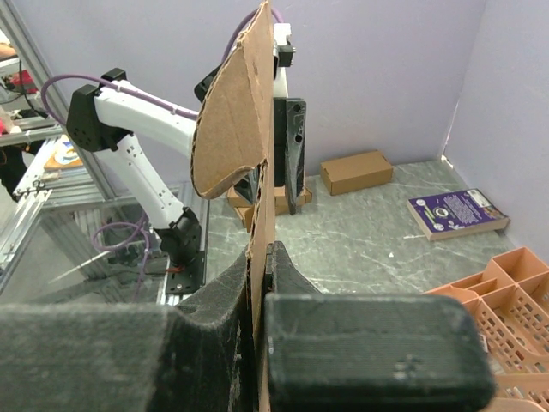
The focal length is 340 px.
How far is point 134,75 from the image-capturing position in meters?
0.787

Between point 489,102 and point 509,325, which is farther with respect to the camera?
point 489,102

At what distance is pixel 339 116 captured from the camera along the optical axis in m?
0.925

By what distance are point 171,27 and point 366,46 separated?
0.451 metres

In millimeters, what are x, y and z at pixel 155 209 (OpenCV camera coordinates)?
(-248, 12, 666)

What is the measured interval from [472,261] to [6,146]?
1660mm

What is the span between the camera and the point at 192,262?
79.9 centimetres

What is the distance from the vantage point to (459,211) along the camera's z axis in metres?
0.841

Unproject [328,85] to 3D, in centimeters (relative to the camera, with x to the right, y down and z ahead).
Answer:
(12.1, -30.3, 86.3)

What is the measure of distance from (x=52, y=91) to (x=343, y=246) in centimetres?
77.5

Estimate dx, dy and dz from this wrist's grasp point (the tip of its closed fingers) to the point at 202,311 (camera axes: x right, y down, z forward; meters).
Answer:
(-0.006, -0.004, -0.110)

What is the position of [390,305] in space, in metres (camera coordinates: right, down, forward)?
(0.011, 0.010, 0.033)

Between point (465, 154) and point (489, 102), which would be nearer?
point (489, 102)

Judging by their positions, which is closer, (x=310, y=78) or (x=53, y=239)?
(x=310, y=78)

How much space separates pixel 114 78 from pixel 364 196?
2.187 feet

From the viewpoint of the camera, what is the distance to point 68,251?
3.948 ft

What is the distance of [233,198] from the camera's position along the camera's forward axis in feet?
2.896

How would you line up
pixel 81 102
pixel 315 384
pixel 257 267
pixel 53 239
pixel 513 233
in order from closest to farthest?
1. pixel 315 384
2. pixel 257 267
3. pixel 81 102
4. pixel 513 233
5. pixel 53 239

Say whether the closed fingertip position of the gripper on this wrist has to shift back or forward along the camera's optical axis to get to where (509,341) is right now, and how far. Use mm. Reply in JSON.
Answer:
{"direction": "forward", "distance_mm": 409}

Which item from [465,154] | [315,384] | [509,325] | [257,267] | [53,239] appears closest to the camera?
[315,384]

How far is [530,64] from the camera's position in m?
0.678

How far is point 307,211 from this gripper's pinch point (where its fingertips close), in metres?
0.763

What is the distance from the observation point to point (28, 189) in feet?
3.507

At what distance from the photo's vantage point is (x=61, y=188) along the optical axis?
3.479 feet

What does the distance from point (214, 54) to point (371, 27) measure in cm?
37.0

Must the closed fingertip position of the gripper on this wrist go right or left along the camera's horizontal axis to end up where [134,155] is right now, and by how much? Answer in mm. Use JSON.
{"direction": "left", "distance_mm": 257}

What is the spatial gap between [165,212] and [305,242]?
0.340 m
